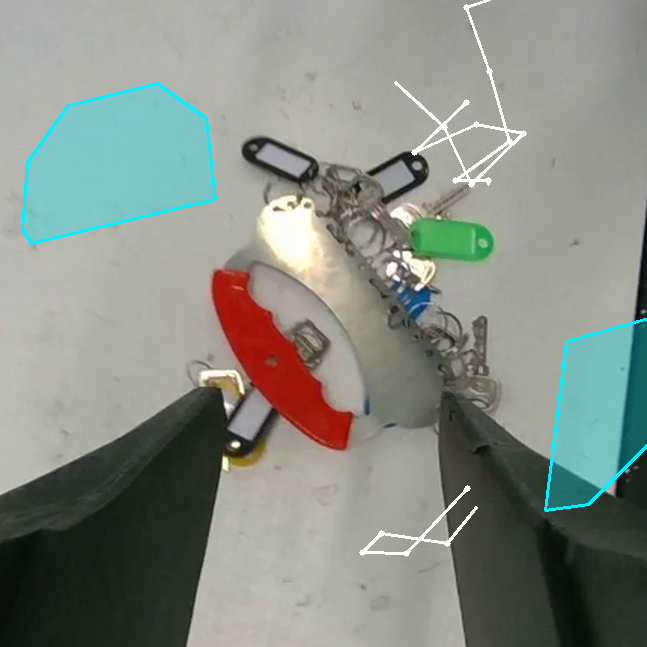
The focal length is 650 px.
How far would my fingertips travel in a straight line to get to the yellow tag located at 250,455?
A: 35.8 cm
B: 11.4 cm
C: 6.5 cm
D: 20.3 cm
D
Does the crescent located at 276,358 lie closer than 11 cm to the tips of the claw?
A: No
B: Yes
A
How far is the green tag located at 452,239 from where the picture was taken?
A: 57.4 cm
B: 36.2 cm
B
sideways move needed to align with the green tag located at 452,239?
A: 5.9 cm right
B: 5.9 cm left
A
